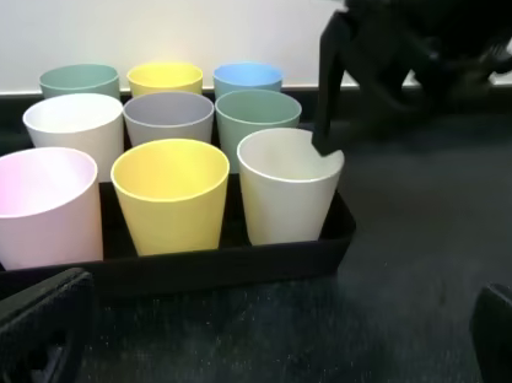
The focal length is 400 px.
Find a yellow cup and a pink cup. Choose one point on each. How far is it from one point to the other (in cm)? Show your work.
Yellow cup: at (168, 173), depth: about 28.9 cm
Pink cup: at (30, 195), depth: about 27.2 cm
Difference in the image plane: about 9.3 cm
Depth difference = 28.9 - 27.2 = 1.7 cm
Total distance = sqrt(difference in the image plane^2 + depth difference^2) = sqrt(9.3^2 + 1.7^2) = 9.5 cm
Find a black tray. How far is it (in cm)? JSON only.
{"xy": [130, 275], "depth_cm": 25.1}
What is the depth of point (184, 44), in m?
0.452
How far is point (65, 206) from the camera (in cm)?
23.0
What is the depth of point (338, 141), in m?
0.270
